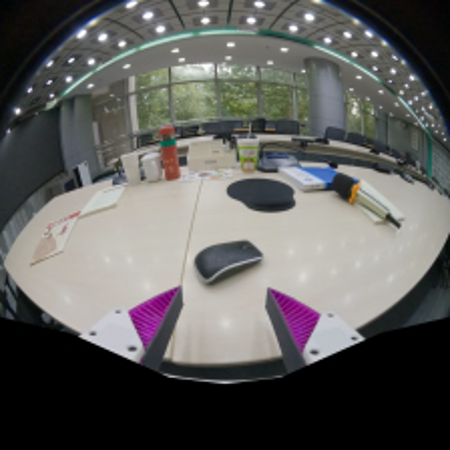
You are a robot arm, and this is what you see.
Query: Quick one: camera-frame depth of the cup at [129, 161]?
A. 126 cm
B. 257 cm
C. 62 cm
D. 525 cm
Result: C
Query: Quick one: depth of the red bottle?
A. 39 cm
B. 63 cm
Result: B
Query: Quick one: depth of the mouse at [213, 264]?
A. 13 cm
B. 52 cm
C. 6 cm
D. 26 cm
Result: D
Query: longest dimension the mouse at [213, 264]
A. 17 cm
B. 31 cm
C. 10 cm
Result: C
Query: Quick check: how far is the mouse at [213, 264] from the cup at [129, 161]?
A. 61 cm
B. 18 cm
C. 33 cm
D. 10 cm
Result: A
